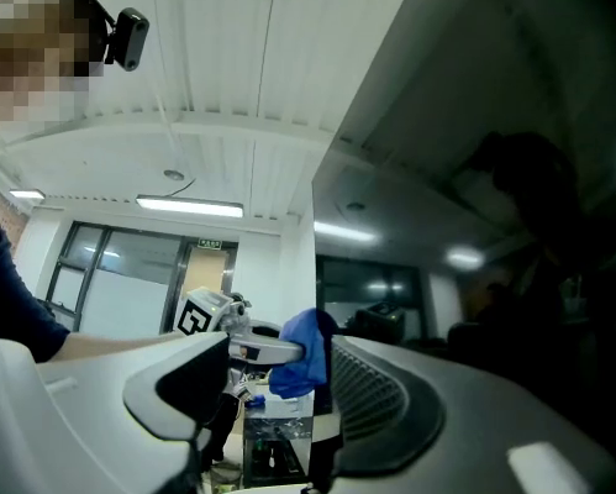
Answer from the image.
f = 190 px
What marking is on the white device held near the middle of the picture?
It has a black-and-white square marker with a blocky pattern on it.
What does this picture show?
It shows a gripper's-eye view of an indoor room with a white ceiling and lights, where a blue cloth is held against a large, glossy dark surface that reflects the room.
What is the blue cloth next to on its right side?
The blue cloth is next to a large, dark, shiny panel that looks like a screen.
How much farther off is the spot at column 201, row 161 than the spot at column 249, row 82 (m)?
0.64 metres
